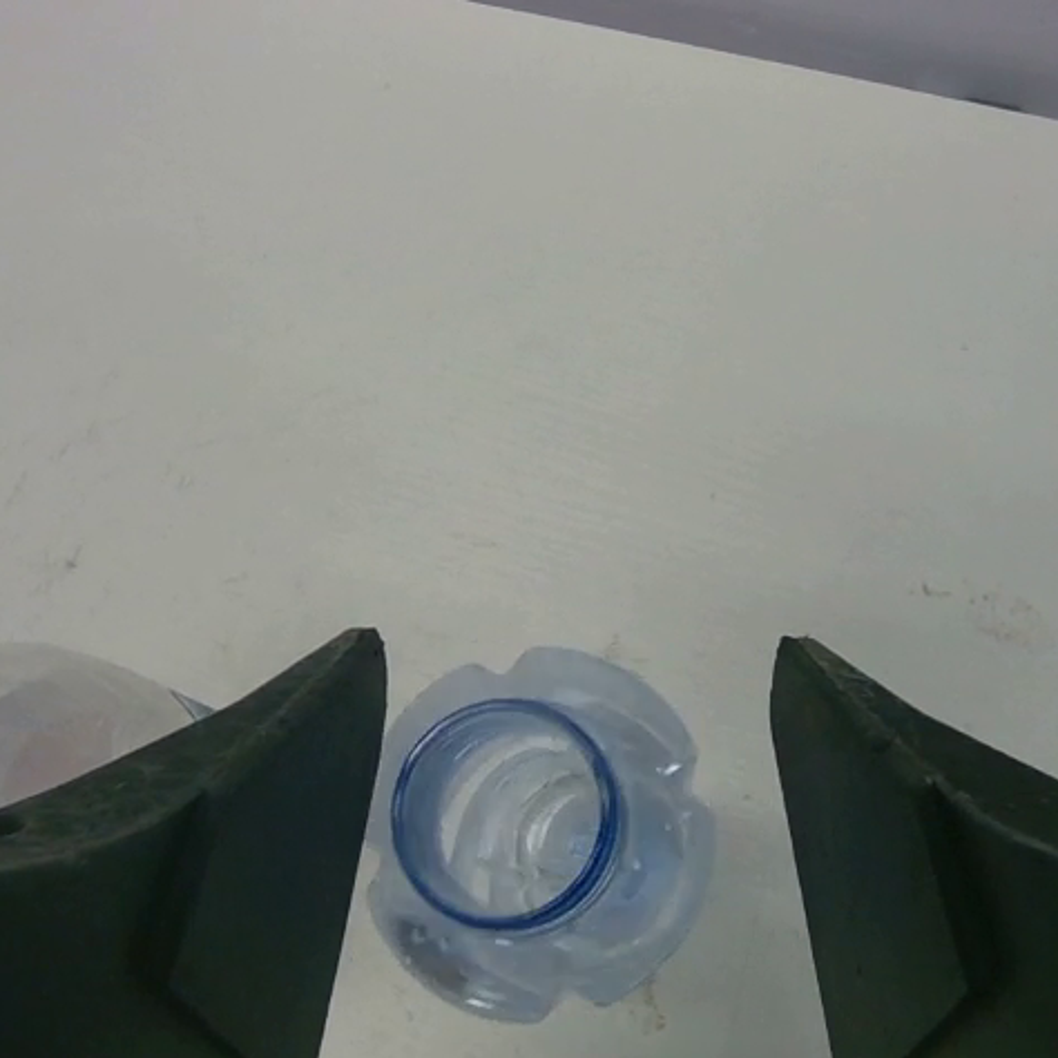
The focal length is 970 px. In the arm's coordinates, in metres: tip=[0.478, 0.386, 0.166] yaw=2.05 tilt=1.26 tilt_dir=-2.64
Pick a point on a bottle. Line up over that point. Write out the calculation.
Bottle: at (541, 831)
Spot straight below the gripper: (622, 791)
Offset right in the image: about -0.003 m
Offset up in the image: about -0.028 m
Image right, in the arm's axes = (cos(yaw), sin(yaw)) = (cos(2.05), sin(2.05)) = (-0.461, 0.887)
Image up, in the arm's axes = (-sin(yaw), cos(yaw)) = (-0.887, -0.461)
Move = offset right * image right + offset up * image up = -0.003 * (-0.461, 0.887) + (-0.028) * (-0.887, -0.461) = (0.026, 0.010) m
Goal = tip + move = (0.478, 0.386) + (0.026, 0.010) = (0.504, 0.396) m
Distance to move = sqrt(0.026^2 + 0.010^2) = 0.028 m
Already lined up (within 0.02 m)? 0.028 >= 0.02, so no
